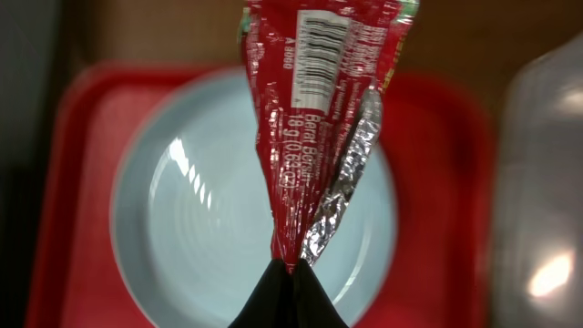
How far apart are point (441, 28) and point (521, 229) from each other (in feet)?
0.447

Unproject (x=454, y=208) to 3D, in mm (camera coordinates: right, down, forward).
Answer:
(104, 28, 185)

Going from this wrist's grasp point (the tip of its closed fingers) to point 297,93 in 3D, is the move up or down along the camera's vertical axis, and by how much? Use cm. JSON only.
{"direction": "up", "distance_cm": 5.7}

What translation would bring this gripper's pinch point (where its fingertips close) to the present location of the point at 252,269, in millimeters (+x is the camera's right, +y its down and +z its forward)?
(-24, 36, 104)

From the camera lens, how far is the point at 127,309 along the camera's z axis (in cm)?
21.7

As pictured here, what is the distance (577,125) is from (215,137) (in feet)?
0.749

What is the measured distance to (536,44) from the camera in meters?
0.187

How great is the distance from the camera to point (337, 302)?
178 millimetres

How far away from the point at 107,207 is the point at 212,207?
0.088 m

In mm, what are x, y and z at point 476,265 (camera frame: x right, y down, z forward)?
(111, 60, 172)

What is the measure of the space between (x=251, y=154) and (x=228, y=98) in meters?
0.042

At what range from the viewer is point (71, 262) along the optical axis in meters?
0.228

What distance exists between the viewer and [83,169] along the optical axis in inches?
9.15

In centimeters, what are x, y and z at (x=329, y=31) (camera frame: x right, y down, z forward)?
(1.3, -4.3, 9.7)

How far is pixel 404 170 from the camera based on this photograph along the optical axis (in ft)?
0.631

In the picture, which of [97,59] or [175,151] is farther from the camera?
[97,59]

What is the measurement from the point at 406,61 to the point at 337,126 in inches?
5.42

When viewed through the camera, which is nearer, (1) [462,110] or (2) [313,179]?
(2) [313,179]

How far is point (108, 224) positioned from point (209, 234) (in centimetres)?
8.4

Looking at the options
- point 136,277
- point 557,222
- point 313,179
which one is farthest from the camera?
point 136,277

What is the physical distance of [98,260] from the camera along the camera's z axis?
22.4 cm

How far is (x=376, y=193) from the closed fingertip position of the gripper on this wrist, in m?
0.099

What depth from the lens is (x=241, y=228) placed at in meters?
0.203

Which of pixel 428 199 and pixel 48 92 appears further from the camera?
pixel 48 92

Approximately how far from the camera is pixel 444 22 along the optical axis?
0.198m

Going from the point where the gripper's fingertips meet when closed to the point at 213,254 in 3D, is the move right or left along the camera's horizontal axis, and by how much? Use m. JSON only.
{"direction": "left", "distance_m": 0.052}

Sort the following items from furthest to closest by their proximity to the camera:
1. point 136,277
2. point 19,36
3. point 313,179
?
point 19,36
point 136,277
point 313,179
